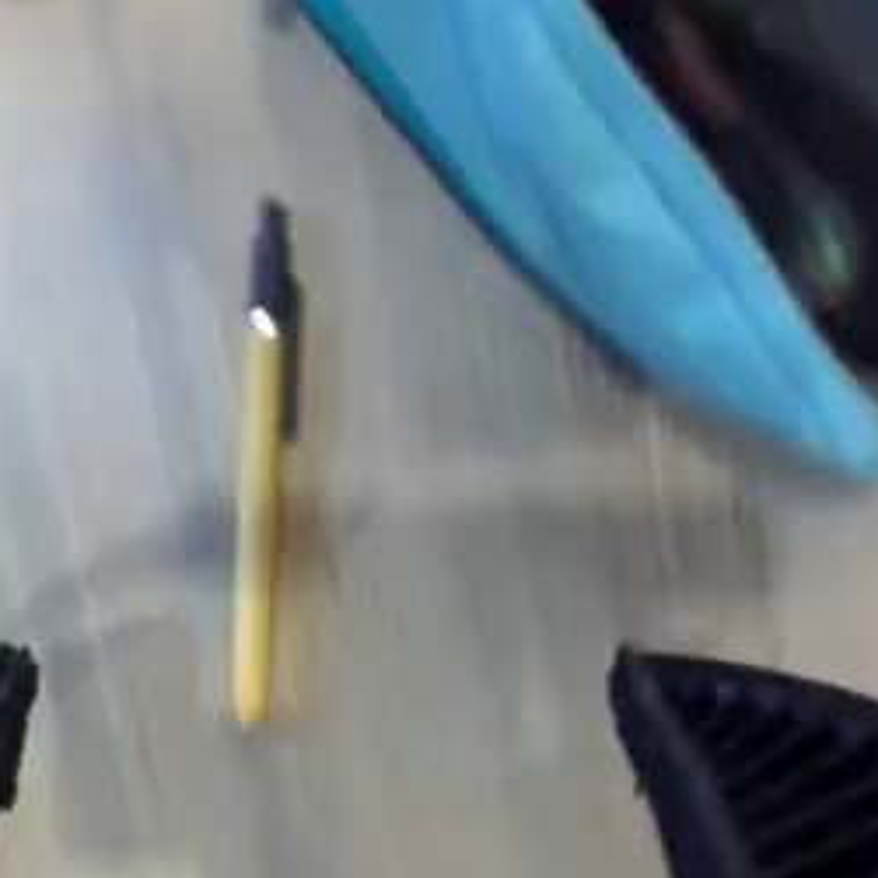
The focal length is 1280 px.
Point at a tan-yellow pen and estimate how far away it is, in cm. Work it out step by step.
Position in the image: (271, 323)
Opposite edges: (253, 726), (276, 205)
Size in pixels = √((276 − 253)² + (726 − 205)²) = 522 px
True size ≈ 14.5 cm
Distance = focal length × true size / size in pixels = 1280 × 14.5 / 522 = 35.6 cm
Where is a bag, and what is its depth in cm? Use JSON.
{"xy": [620, 162], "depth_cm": 27.1}
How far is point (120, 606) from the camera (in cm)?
36.8
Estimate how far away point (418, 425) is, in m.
0.358
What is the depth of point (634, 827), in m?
0.368
